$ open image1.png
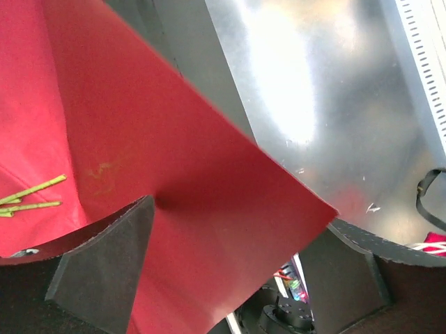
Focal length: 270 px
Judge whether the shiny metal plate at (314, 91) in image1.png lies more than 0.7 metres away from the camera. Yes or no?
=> no
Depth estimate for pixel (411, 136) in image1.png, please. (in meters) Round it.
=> 0.46
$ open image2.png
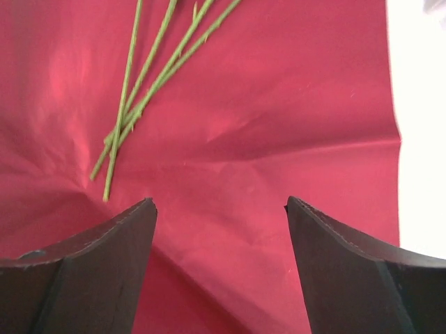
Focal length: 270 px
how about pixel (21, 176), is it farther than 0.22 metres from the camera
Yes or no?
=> yes
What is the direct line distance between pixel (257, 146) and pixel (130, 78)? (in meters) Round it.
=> 0.16
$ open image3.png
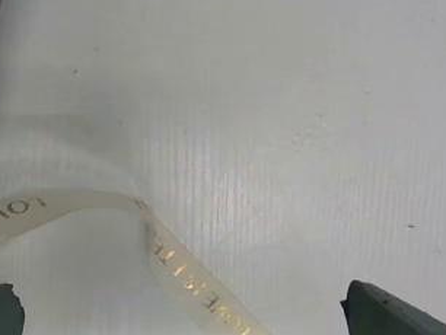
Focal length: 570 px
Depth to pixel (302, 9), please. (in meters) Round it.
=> 0.33
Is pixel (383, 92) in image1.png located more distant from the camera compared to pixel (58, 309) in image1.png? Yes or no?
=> yes
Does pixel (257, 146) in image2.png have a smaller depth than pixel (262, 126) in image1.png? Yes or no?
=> yes
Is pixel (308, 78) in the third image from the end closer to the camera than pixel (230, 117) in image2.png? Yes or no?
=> no
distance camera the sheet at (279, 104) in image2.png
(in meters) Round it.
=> 0.28
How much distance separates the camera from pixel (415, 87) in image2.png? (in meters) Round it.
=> 0.26
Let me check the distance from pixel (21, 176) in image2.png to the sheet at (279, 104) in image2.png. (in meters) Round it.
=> 0.31
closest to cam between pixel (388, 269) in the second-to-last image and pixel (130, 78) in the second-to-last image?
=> pixel (388, 269) in the second-to-last image
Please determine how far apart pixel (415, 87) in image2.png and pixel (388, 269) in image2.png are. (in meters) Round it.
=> 0.27
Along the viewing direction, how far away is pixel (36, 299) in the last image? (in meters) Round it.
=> 0.30
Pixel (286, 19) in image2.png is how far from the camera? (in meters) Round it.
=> 0.27
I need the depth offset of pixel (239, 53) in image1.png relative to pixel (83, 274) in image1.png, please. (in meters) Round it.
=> 0.32
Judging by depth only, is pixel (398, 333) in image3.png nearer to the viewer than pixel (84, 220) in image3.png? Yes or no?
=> yes
